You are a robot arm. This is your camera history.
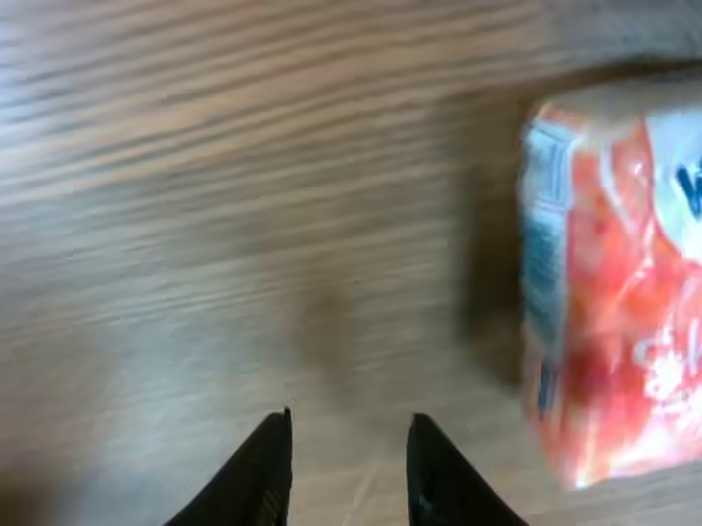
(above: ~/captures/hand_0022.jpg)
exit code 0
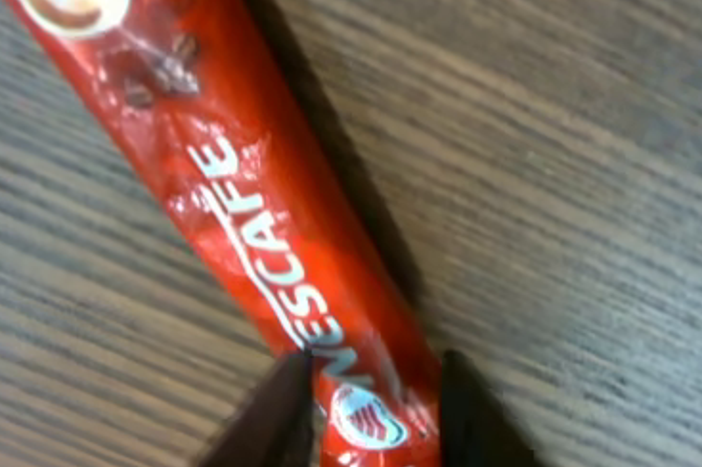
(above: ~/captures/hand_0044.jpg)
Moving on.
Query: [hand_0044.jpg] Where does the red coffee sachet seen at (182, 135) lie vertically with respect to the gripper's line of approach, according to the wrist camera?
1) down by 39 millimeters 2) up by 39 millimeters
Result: 2)
